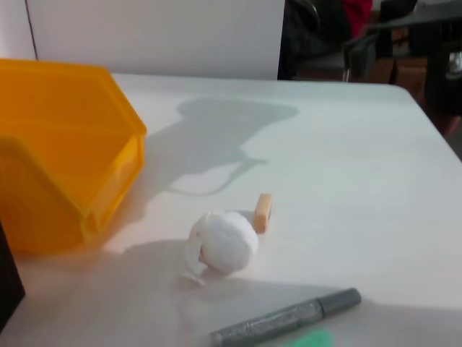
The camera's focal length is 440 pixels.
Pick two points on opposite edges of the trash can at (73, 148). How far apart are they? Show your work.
True size ~ 16.1 cm
Opposite edges: (73, 64), (73, 250)
Size in the image = 250 - 64 = 186 px
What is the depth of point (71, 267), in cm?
34.1
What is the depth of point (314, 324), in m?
0.301
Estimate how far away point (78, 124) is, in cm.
40.7
